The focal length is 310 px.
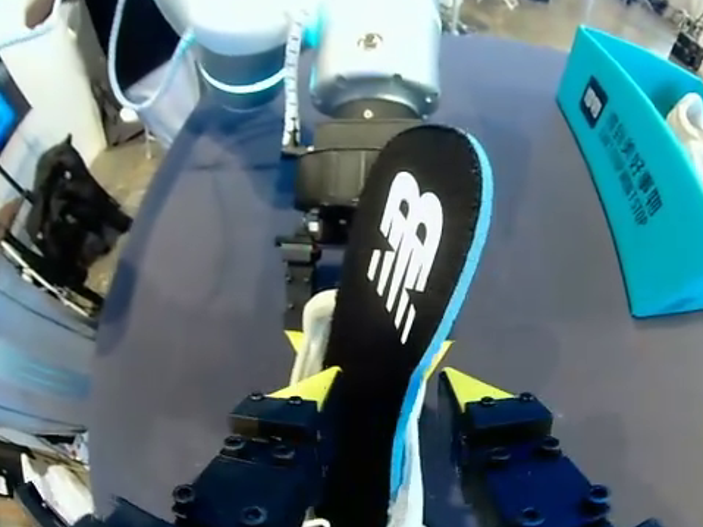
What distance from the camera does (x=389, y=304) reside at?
10.2 cm

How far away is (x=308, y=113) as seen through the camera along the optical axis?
0.41 m

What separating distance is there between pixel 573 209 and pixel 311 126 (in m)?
0.35

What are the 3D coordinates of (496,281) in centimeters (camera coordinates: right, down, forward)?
(13.2, 1.7, 26.0)

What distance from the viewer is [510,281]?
25.8cm

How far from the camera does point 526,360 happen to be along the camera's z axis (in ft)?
0.74

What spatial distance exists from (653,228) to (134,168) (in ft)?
8.33

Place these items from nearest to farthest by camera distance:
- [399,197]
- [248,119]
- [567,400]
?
1. [399,197]
2. [567,400]
3. [248,119]

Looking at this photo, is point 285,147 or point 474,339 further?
point 474,339

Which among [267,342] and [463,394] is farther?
[267,342]

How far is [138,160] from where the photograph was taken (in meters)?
1.79

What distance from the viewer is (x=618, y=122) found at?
0.22 meters

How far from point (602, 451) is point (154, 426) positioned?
1.453 ft

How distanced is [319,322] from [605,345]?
0.26 meters

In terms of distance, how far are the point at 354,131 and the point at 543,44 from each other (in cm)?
301.7

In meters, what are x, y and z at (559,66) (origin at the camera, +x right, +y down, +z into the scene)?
(0.392, -0.390, 0.409)

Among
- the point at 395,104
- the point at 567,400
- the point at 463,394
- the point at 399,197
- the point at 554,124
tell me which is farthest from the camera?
the point at 554,124

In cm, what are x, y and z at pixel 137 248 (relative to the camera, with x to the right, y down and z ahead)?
(-30.4, -1.8, 35.9)

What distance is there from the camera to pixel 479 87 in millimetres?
391

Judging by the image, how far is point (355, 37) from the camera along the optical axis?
6.41 inches

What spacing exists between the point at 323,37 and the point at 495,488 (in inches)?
9.87

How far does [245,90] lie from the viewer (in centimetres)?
24.6

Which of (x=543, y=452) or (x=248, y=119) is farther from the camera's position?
(x=248, y=119)
